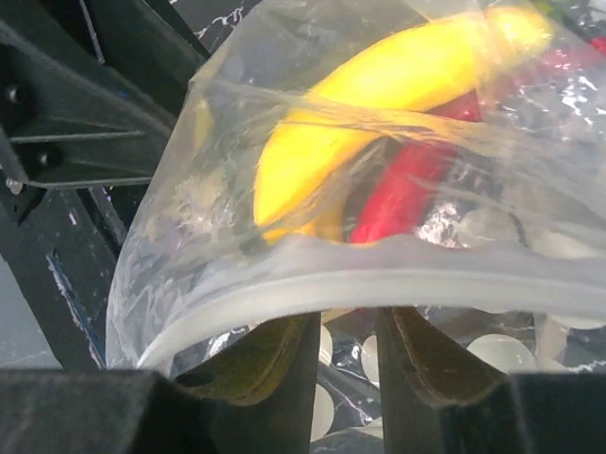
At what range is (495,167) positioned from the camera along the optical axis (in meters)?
0.191

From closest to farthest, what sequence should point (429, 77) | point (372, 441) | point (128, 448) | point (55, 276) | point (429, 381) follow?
point (128, 448), point (429, 381), point (429, 77), point (372, 441), point (55, 276)

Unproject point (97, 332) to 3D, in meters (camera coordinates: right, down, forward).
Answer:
(-0.164, 0.085, 0.410)

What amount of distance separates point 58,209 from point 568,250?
392mm

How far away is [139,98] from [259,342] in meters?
0.129

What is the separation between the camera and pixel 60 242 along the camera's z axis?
427 mm

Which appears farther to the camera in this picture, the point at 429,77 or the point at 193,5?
the point at 193,5

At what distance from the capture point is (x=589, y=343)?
0.207 meters

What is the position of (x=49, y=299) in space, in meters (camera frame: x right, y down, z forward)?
(-0.216, 0.063, 0.440)

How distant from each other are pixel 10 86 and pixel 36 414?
0.187 m

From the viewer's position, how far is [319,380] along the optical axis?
0.290 meters

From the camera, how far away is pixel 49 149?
8.10 inches

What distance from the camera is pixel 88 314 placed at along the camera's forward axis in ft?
1.359

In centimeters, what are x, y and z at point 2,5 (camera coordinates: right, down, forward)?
(-9.2, -6.9, 15.9)

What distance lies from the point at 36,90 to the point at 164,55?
0.048 m

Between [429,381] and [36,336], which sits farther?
[36,336]

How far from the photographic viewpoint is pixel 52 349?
1.455 feet

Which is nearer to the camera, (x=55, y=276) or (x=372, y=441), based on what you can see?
(x=372, y=441)

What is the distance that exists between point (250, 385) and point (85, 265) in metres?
0.375

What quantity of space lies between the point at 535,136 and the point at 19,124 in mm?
200

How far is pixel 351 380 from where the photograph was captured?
0.277m

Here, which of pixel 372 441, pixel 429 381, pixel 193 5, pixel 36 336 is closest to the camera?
pixel 429 381

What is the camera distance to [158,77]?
0.199 m
